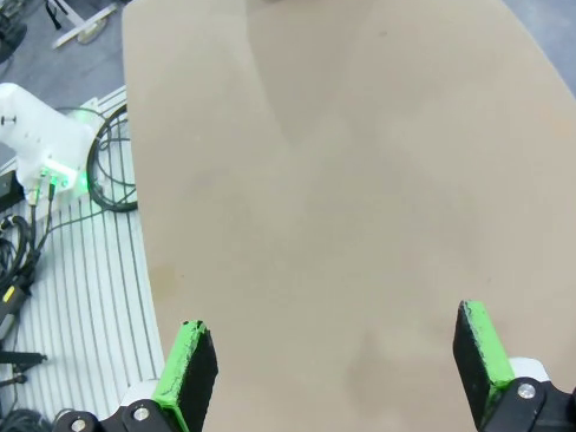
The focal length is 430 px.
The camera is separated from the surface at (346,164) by 43.3 cm.
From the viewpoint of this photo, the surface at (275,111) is 47.8 cm away.
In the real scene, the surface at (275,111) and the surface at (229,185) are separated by 10.1 cm, point to point.
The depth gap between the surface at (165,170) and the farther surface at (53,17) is 81.7 cm.
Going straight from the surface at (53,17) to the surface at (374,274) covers 155.4 cm.
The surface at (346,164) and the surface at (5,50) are 170.4 cm apart.
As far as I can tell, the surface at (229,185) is 46.1 cm from the camera.
